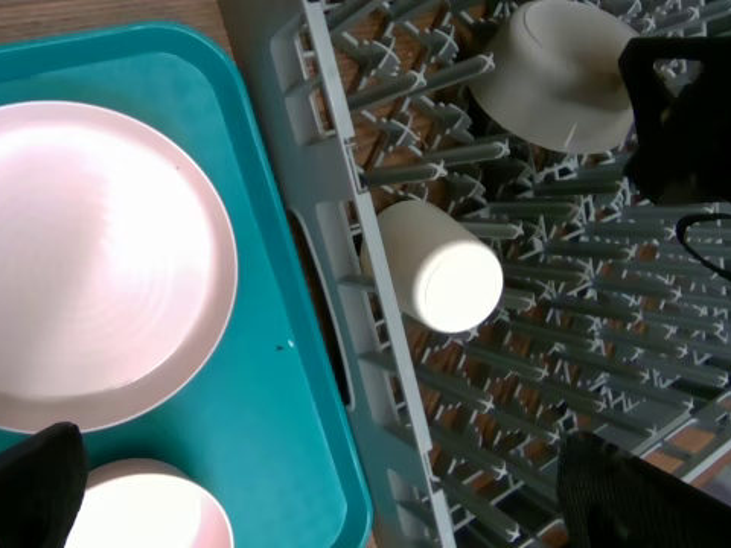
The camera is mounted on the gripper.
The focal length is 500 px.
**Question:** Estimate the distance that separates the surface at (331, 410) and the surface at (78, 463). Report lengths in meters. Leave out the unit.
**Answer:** 0.288

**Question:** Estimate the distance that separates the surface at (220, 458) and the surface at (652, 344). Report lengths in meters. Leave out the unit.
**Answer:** 0.398

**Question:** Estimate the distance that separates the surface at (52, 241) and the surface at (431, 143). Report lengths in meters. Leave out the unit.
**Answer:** 0.271

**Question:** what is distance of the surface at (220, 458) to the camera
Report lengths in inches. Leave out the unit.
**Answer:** 13.3

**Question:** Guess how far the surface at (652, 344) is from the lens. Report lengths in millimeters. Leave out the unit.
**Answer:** 478

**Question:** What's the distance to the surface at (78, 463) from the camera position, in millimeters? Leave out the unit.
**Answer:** 89

